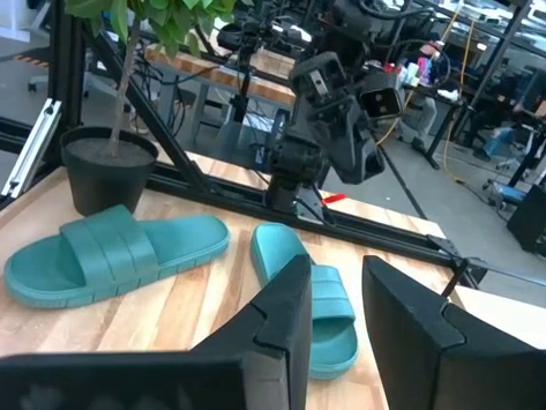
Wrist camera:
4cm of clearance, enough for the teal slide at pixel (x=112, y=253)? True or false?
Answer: false
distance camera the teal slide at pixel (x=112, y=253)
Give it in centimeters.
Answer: 40.8cm
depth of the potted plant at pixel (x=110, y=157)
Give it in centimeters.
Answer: 50.1cm
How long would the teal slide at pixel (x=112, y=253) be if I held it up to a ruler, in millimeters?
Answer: 255mm
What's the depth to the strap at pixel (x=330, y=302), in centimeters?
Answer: 46.1cm
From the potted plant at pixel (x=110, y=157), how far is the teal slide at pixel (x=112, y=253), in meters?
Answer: 0.158m
